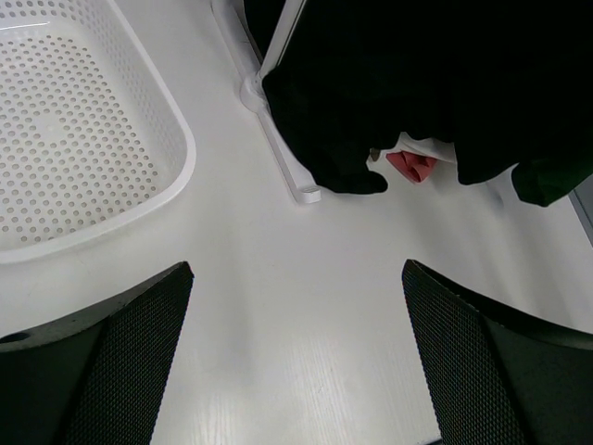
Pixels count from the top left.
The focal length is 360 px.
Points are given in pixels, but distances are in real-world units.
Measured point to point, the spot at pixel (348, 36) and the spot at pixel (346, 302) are 324 mm apart.
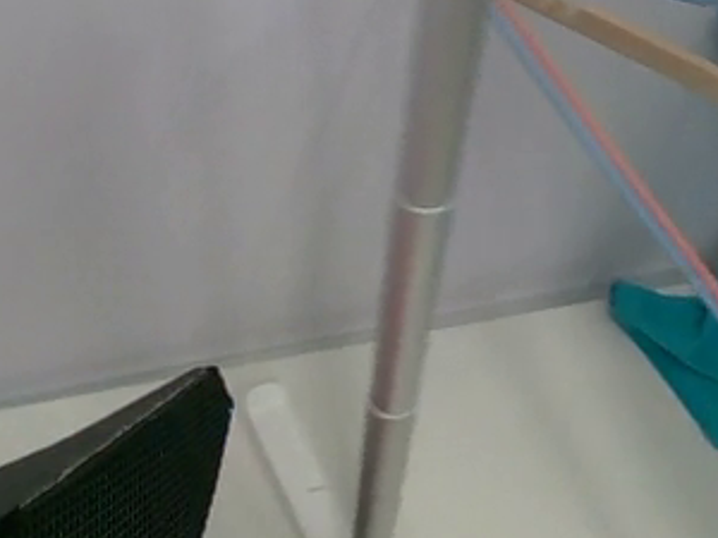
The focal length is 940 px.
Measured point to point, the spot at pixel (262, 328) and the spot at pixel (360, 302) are 78 mm apart.
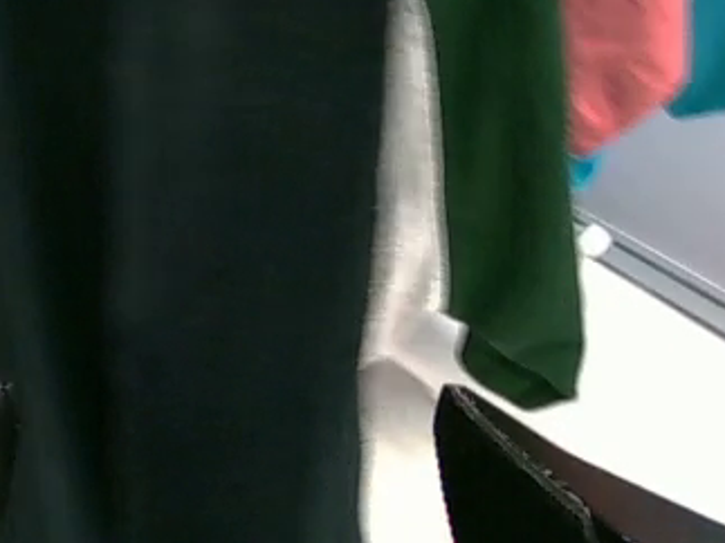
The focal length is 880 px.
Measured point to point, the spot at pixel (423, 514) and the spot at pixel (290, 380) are 383 mm apart.
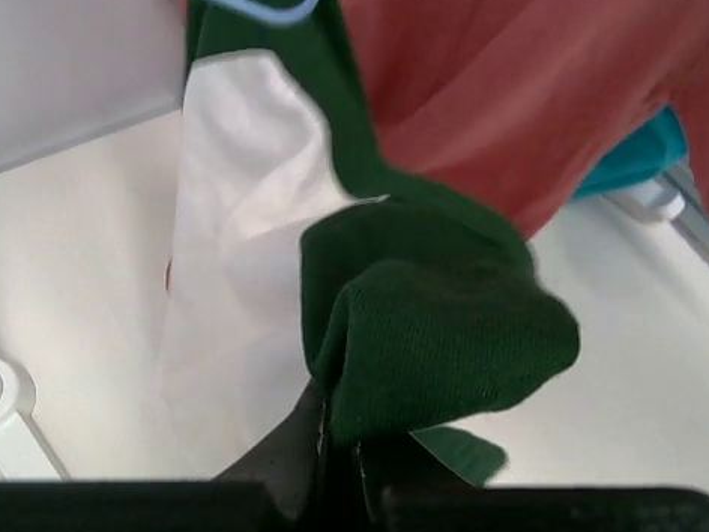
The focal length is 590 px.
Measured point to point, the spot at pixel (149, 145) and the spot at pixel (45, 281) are 159 mm apart.
